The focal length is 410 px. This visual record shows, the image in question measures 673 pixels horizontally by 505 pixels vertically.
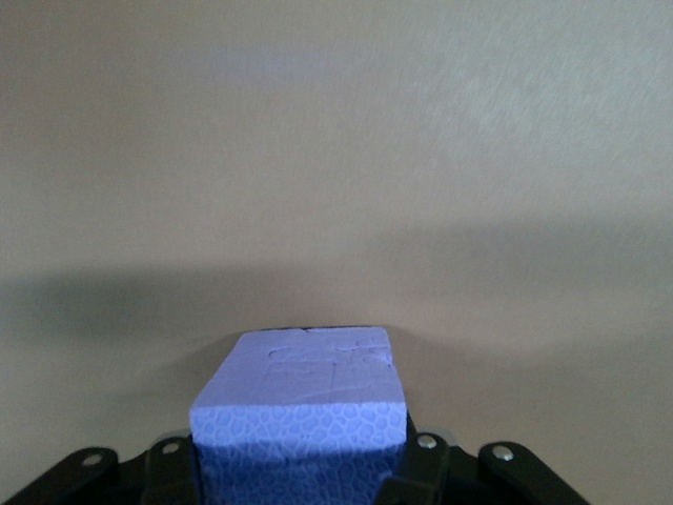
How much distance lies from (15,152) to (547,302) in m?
0.23

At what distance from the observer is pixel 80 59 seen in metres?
0.16

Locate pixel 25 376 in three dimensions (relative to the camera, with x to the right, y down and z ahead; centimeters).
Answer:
(-14.3, 5.6, 18.4)

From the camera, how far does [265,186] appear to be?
168mm

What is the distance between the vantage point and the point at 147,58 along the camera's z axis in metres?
0.16

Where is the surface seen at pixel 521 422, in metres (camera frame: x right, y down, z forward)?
(0.081, 0.075, 0.180)

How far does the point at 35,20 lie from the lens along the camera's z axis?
16.2 centimetres

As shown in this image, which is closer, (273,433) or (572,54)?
(273,433)

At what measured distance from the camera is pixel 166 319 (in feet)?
0.58

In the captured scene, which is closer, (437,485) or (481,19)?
(437,485)

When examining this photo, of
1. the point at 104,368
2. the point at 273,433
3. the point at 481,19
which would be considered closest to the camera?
the point at 273,433

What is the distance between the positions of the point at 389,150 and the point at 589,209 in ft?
0.28

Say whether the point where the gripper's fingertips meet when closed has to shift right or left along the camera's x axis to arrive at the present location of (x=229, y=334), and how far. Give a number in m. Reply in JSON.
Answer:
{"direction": "left", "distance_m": 0.037}

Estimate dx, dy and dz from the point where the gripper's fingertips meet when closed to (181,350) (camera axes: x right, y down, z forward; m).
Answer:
(-0.059, -0.017, 0.015)

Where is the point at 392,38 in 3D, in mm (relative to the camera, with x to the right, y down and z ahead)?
(21, -84, 158)

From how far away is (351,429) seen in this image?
113mm

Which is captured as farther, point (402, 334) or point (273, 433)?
point (402, 334)

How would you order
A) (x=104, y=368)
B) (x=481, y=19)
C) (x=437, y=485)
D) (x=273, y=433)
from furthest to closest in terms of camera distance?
(x=104, y=368)
(x=481, y=19)
(x=273, y=433)
(x=437, y=485)

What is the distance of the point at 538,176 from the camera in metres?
0.16

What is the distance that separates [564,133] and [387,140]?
71mm

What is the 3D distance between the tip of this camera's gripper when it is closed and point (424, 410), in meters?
0.05

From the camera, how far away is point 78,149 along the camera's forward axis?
0.17 metres

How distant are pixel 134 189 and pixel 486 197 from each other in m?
0.15

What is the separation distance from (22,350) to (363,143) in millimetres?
177

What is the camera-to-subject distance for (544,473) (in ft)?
0.32

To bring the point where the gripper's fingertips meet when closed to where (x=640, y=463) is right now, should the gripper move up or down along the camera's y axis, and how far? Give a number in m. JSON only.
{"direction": "down", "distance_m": 0.034}

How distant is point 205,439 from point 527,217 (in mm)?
144
